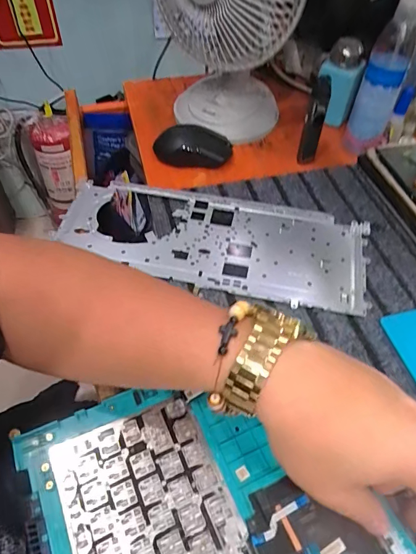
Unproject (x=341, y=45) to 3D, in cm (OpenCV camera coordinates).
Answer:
(18.1, -31.3, 54.2)

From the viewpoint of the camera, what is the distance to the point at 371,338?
1.229 feet

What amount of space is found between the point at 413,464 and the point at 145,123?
594 millimetres

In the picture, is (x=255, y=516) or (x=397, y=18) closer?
(x=255, y=516)

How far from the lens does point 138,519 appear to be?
277 millimetres

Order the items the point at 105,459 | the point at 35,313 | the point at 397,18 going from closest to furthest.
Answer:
the point at 35,313
the point at 105,459
the point at 397,18

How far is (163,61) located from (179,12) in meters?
0.16

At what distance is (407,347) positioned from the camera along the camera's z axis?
1.195ft

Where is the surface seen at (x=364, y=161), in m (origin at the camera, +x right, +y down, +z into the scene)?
(0.206, -0.152, 0.528)

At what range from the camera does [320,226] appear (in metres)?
0.46

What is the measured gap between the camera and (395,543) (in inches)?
10.59

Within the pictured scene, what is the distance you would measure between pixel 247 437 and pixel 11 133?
4.858 ft

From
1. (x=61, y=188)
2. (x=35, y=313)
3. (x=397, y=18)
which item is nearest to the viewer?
(x=35, y=313)

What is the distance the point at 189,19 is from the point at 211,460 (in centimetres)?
58.7

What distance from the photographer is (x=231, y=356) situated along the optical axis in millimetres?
234

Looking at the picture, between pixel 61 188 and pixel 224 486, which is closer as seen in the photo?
pixel 224 486

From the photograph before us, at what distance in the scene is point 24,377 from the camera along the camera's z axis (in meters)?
0.53

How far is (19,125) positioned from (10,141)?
69 mm

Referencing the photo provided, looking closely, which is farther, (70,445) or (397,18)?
(397,18)

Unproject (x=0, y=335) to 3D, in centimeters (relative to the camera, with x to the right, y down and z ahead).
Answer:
(-14.6, 4.1, 28.1)

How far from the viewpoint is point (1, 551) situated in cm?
23.1

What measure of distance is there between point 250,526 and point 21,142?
4.952 ft

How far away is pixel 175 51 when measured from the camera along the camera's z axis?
694mm
